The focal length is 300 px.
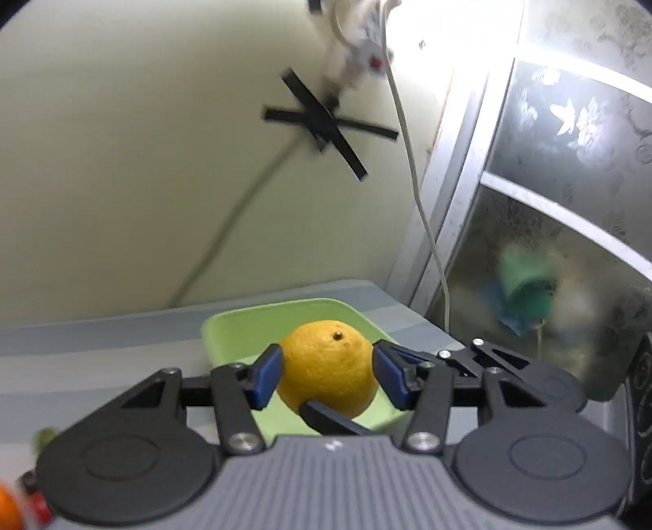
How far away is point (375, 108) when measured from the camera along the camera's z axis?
385 mm

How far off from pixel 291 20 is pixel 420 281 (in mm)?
510

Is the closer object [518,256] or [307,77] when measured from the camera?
[307,77]

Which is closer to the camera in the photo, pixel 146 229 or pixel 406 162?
pixel 146 229

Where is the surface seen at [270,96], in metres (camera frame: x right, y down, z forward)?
(-0.070, -0.204, 0.290)

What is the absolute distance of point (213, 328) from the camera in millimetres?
262

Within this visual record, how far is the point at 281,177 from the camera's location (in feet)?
1.165

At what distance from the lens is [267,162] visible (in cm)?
33.2

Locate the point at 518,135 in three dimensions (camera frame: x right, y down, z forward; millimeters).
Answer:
(314, -244, 404)

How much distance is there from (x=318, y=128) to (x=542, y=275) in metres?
0.416

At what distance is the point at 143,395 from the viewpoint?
0.239ft

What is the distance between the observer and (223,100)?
0.261m

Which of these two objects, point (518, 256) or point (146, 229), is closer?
point (146, 229)

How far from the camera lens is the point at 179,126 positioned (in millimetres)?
247

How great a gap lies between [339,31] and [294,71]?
0.076 metres

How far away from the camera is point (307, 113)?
12.67 inches

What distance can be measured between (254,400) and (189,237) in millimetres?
277

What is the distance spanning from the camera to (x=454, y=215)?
0.523 metres

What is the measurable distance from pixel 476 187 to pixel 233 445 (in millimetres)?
546

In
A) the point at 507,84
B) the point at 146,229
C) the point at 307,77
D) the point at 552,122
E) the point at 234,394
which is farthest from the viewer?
the point at 507,84

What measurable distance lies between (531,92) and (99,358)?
28.39 inches

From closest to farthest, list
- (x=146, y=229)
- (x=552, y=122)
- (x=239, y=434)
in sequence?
(x=239, y=434) → (x=146, y=229) → (x=552, y=122)

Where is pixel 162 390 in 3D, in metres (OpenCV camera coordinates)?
(-0.054, 0.035, 0.080)
